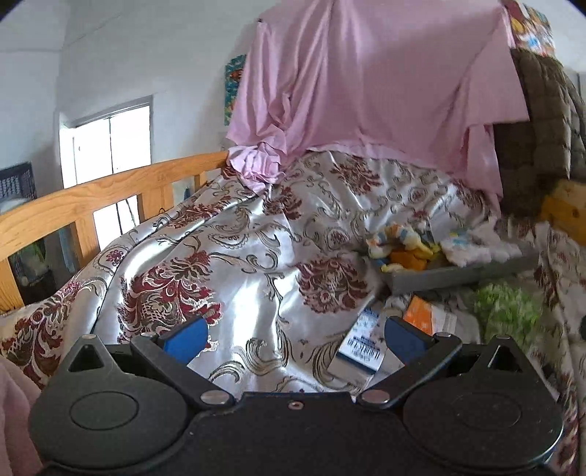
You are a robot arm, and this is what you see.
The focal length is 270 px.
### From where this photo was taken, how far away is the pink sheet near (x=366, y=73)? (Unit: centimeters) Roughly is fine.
In this image, the depth of the pink sheet near (x=366, y=73) is roughly 96 centimeters.

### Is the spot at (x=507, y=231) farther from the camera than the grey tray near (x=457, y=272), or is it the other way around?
Of the spot at (x=507, y=231) and the grey tray near (x=457, y=272), the more distant from the viewpoint is the spot at (x=507, y=231).

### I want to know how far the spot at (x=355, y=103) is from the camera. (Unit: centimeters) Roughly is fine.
The distance from the camera to the spot at (x=355, y=103) is 100 centimeters.

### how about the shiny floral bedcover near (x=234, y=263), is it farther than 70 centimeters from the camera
No

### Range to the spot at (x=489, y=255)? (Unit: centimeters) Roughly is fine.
The spot at (x=489, y=255) sits 39 centimeters from the camera.

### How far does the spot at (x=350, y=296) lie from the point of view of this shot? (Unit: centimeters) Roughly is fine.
Looking through the camera, the spot at (x=350, y=296) is about 46 centimeters away.

